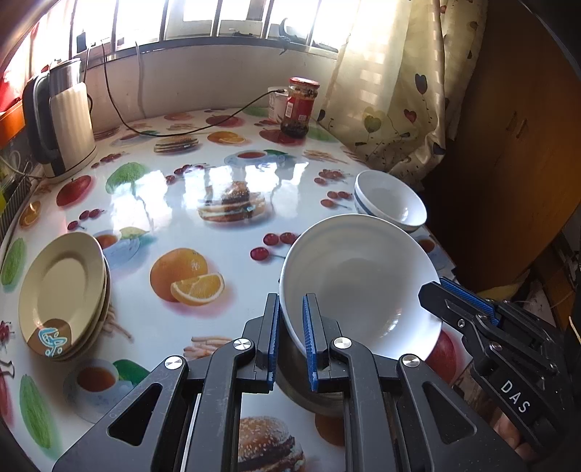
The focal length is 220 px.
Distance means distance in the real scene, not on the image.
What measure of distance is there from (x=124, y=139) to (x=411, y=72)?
78.0cm

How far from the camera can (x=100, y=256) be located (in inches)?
6.39

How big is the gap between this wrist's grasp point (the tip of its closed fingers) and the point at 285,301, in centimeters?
1.4

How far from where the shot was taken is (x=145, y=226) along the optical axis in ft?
0.78

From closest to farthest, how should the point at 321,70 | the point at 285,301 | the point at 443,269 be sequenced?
the point at 285,301, the point at 443,269, the point at 321,70

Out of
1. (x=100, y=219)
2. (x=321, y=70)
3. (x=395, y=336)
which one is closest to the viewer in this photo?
(x=395, y=336)

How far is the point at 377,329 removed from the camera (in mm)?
146

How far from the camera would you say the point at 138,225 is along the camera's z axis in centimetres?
23.6

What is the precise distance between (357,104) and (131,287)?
0.65 meters

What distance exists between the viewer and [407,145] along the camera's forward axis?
57.7 centimetres

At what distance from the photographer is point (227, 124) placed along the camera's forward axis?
1.519ft

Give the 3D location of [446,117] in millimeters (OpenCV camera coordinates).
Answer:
(670, -535, 655)

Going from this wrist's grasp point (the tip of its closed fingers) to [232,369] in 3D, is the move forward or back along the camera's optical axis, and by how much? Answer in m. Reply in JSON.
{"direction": "back", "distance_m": 0.067}

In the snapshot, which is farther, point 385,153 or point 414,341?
point 385,153

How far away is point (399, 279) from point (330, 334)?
9.4 centimetres

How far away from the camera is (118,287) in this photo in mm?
183

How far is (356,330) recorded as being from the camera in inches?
5.70

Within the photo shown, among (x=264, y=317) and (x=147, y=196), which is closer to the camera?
(x=264, y=317)

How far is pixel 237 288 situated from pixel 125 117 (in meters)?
0.59

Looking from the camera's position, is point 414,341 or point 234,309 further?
point 234,309

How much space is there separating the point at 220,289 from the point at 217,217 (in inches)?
3.96

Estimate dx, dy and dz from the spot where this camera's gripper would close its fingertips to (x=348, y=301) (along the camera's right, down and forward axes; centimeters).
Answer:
(4.2, 0.6, 2.1)

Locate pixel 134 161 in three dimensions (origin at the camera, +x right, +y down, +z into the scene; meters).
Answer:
(-0.284, -0.151, 0.318)

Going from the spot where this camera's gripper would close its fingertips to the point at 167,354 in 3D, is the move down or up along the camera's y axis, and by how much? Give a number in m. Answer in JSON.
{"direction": "down", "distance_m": 0.063}

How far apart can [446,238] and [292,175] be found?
0.89 m

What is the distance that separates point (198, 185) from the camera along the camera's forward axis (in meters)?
0.30

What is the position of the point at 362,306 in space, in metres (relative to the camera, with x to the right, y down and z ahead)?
(0.054, 0.046, 0.152)
